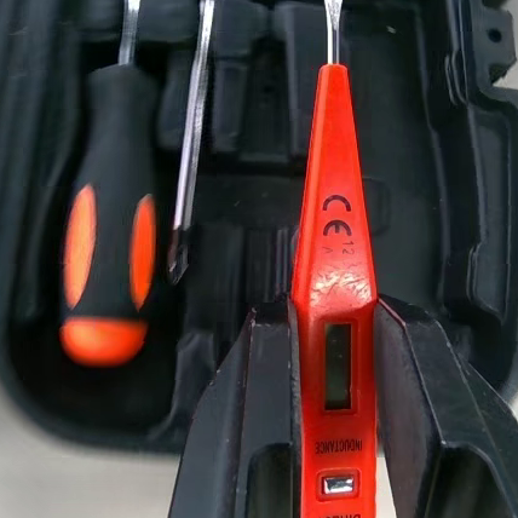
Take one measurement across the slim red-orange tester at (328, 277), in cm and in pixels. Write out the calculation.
Real size ≈ 1.6 cm
Edges: (294, 277), (373, 277)
Size in pixels = 373 - 294 = 79 px
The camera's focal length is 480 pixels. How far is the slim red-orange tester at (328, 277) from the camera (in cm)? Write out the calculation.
Depth = focal length × real size / size in pixels = 480 × 1.6 / 79 = 9.7 cm
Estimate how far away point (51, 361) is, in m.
0.12
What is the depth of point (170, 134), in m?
0.14
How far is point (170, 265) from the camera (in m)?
0.13
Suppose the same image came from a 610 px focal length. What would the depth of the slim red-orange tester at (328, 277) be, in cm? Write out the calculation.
Depth = focal length × real size / size in pixels = 610 × 1.6 / 79 = 12.4 cm
